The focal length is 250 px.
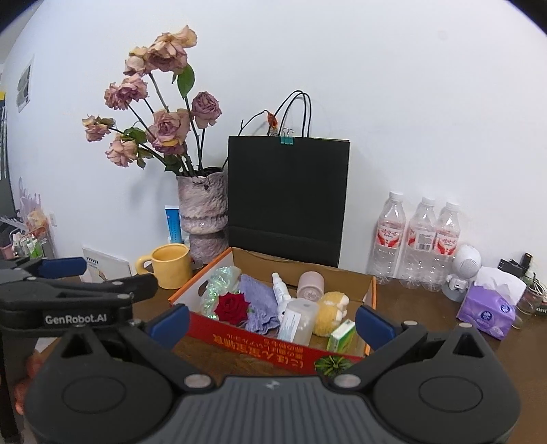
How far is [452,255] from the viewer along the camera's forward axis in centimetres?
50.3

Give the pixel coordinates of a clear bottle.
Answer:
[297,319]

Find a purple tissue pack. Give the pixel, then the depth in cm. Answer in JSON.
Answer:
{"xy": [487, 313], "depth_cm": 38.3}

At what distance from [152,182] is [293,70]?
56.1cm

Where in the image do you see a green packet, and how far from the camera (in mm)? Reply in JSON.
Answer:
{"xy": [341, 336], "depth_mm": 349}

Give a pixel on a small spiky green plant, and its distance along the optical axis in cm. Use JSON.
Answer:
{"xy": [333, 363], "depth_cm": 32.7}

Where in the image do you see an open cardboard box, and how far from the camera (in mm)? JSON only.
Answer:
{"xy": [239, 337], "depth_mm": 372}

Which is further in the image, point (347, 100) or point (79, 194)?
point (79, 194)

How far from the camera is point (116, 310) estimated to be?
0.11 meters

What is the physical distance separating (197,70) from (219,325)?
65.2 cm

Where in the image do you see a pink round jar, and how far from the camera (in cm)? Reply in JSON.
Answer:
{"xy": [310, 285], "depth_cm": 49.8}

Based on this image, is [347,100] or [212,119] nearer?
[212,119]

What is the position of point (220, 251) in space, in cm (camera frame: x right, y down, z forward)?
(-14.4, 1.5, 67.6)

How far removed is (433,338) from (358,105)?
560 millimetres

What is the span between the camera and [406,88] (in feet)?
1.42

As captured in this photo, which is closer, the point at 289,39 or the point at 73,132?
the point at 289,39

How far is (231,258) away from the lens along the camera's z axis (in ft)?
1.96

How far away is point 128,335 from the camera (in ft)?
0.24

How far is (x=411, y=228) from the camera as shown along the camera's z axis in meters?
0.53

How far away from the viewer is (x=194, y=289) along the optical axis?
0.48 m

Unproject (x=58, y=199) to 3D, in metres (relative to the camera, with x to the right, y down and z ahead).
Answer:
(-1.232, -0.268, 1.044)

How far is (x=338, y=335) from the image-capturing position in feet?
1.15

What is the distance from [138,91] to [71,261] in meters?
0.36
